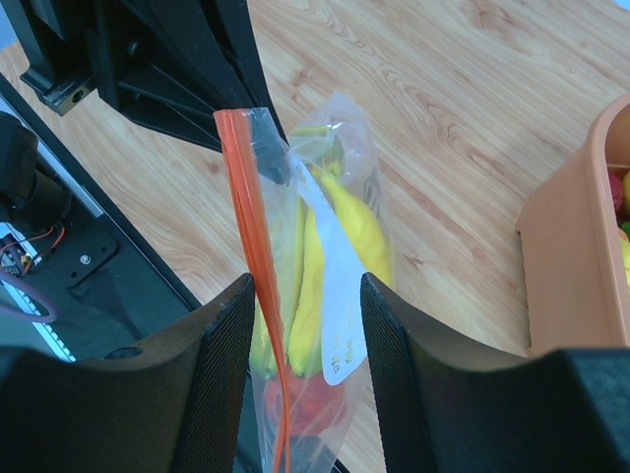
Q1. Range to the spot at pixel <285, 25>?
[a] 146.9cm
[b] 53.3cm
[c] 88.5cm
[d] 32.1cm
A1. [b] 53.3cm

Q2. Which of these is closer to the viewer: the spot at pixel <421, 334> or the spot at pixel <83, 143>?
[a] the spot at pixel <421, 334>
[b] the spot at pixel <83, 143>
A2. [a] the spot at pixel <421, 334>

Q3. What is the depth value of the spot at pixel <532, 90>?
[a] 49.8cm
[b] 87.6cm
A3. [a] 49.8cm

